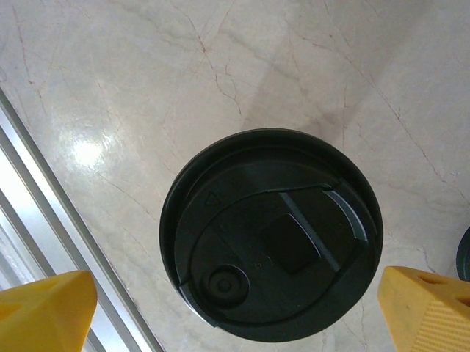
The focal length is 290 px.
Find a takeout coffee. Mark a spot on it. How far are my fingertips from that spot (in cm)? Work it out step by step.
Where the fingertips would meet: at (236, 285), depth ≈ 9.3 cm
Takeout coffee: at (272, 242), depth ≈ 10.2 cm
Ahead = object depth − fingertip depth = 10.2 − 9.3 = 0.9 cm
Right of the fingertips ≈ 1.3 cm
Down from the fingertips ≈ -1.2 cm
Distance = √(ahead² + right² + down²) = √(0.9² + 1.3² + (-1.2)²) = 2.0 cm
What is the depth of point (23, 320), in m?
0.064
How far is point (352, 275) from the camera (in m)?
0.101
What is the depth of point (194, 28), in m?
0.203
